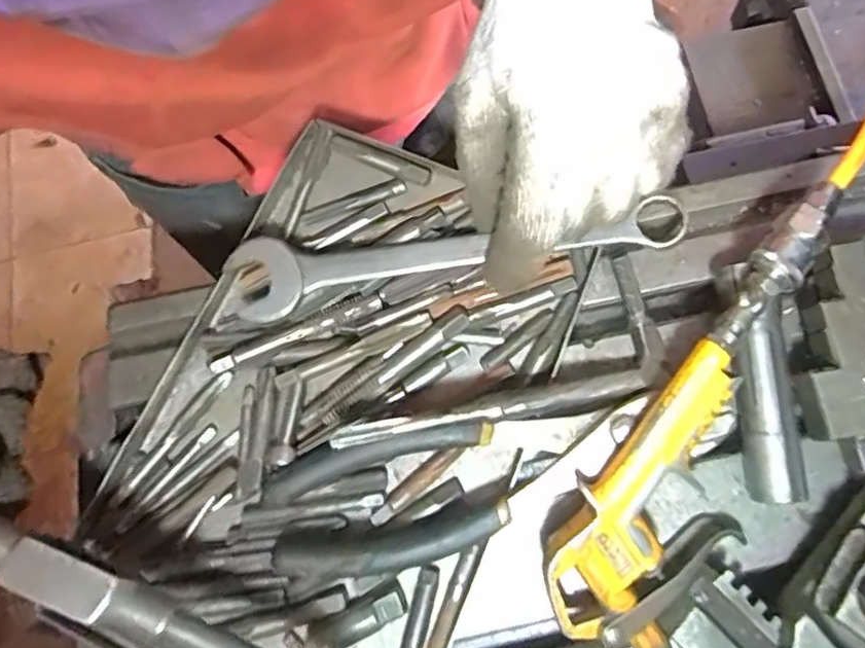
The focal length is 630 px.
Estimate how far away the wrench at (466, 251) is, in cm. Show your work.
Edges: (245, 294), (682, 208)
Real size parallel to the image plane ~ 21.3 cm
Size in the image = sqrt((682 - 245)**2 + (294 - 208)**2) = 445 px
Depth = focal length * real size / size in the image = 630 * 21.3 / 445 = 30.2 cm
